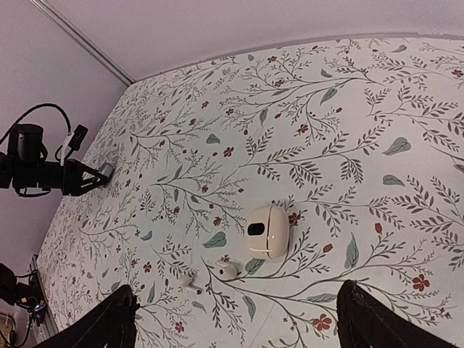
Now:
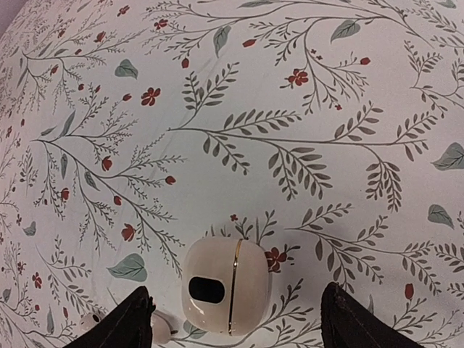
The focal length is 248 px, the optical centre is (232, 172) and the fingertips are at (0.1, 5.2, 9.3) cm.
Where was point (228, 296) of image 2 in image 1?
[266, 228]
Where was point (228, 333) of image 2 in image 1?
[267, 253]
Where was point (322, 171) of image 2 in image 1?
[316, 171]
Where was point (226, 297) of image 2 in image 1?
[265, 229]
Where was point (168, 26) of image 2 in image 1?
[234, 112]
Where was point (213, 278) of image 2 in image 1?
[259, 222]
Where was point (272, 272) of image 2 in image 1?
[293, 225]
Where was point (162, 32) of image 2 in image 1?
[231, 117]
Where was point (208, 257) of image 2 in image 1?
[257, 215]
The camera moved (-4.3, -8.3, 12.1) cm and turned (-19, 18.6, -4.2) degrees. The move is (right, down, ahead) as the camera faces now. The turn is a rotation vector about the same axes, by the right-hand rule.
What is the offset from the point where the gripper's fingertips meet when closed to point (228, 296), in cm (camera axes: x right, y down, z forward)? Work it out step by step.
In image 1: (266, 228)
Lens distortion: large, but it mostly cancels out here
Without the rotation = (266, 228) rotated by (19, -18.6, 4.2) degrees = (183, 144)
Parallax in y = 144 - 296 = -152 px
Pixels from centre = 144 - 172 = -28 px
Depth = (focal length × move down - pixels from centre × move ahead) / parallax = (248 × (-8.3) - (-28) × 12.1) / (-152) = (-2058.4 - (-338.8)) / (-152) = -1719.6 / (-152) = 11.3 cm
Right of the camera ≈ -0.2 cm
Down from the camera ≈ 6.2 cm
From the fingertips = (right, down, depth) - fingertips = (-0.2, 6.2, 11.3) - (0.1, 5.2, 9.3) = (-0.3, 1.0, 2.0) cm
Between the fingers? maybe
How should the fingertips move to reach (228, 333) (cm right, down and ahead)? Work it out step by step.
In image 1: (267, 253)
Lens distortion: too large to triangulate
Depth ≈ 10.7 cm
Right of the camera ≈ -0.2 cm
Down from the camera ≈ 8.1 cm
From the fingertips = (right, down, depth) - fingertips = (-0.2, 8.1, 10.7) - (0.1, 5.2, 9.3) = (-0.3, 2.9, 1.4) cm
Between the fingers? no
